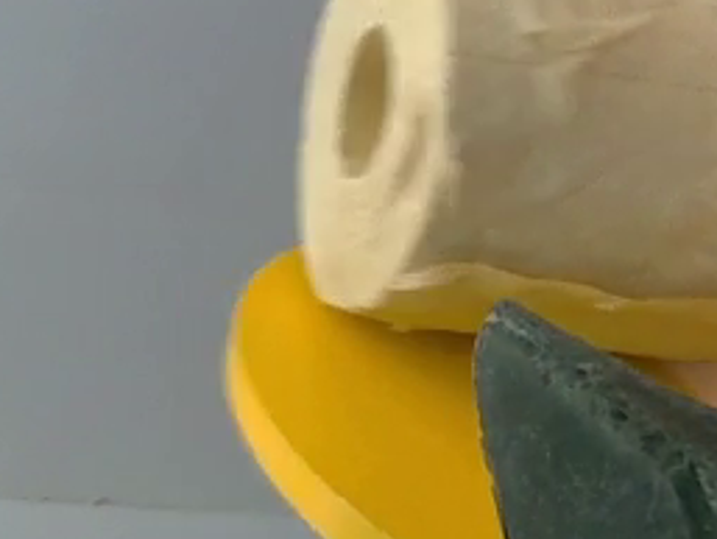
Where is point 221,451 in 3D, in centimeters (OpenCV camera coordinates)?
(-8.8, 11.5, 70.2)

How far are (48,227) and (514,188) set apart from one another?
40.8cm

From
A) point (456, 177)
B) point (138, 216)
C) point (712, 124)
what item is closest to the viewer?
point (456, 177)

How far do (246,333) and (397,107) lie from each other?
68 millimetres

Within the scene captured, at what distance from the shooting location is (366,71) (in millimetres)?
289

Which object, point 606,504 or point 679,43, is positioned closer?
point 606,504

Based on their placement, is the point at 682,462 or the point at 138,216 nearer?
the point at 682,462

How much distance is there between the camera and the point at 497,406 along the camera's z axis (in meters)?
0.15

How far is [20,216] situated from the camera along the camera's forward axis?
1.951ft

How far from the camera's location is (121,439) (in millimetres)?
683

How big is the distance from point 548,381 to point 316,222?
0.18 meters

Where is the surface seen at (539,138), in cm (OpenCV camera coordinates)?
(3.9, -2.9, 25.0)

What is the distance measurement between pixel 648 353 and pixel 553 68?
0.10m

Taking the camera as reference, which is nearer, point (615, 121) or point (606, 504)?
point (606, 504)

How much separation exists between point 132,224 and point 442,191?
394mm

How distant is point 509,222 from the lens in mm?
253

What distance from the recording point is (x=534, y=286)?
0.868 ft

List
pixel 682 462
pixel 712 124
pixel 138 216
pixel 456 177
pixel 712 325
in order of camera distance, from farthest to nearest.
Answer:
pixel 138 216, pixel 712 325, pixel 712 124, pixel 456 177, pixel 682 462

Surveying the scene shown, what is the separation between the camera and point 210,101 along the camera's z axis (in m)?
0.59

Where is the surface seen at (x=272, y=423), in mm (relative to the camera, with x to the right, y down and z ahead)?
(-20, 34, 251)

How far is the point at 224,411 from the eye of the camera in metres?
0.69

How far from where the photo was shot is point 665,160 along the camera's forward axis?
26.1 centimetres

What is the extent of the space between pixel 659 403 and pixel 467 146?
137 millimetres
